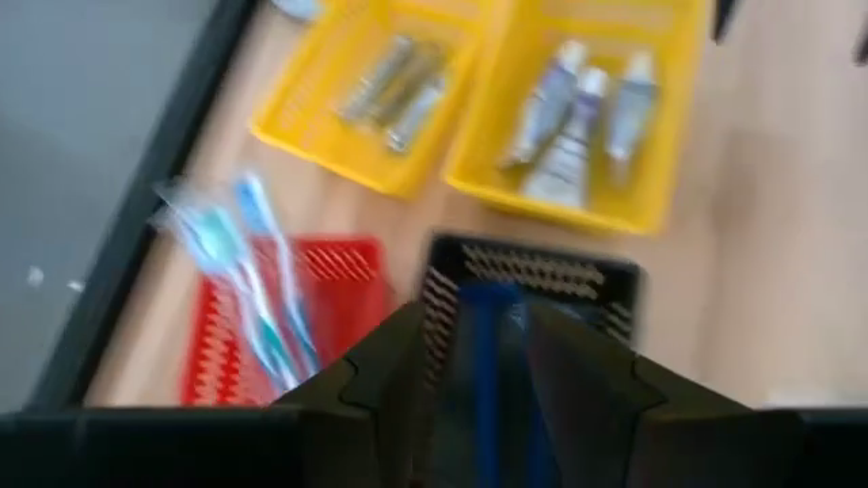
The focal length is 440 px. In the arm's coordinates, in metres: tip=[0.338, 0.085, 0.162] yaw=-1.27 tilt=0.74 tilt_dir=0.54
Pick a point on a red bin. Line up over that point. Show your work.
Red bin: at (219, 340)
Spot straight below the gripper: (512, 376)
Error right in the image ≈ -0.161 m
Error up in the image ≈ 0.018 m
Image right, in the arm's axes = (cos(yaw), sin(yaw)) = (cos(-1.27), sin(-1.27)) = (0.296, -0.955)
Image up, in the arm's axes = (-sin(yaw), cos(yaw)) = (0.955, 0.296)
Move = error right × image right + error up × image up = -0.161 × (0.296, -0.955) + 0.018 × (0.955, 0.296) = (-0.030, 0.159) m
Target = tip + move = (0.338, 0.085) + (-0.030, 0.159) = (0.308, 0.244) m
Length of the move = √((-0.030)² + 0.159²) = 0.162 m
Lined up before the move (within 0.02 m)? 0.162 ≥ 0.02, so no
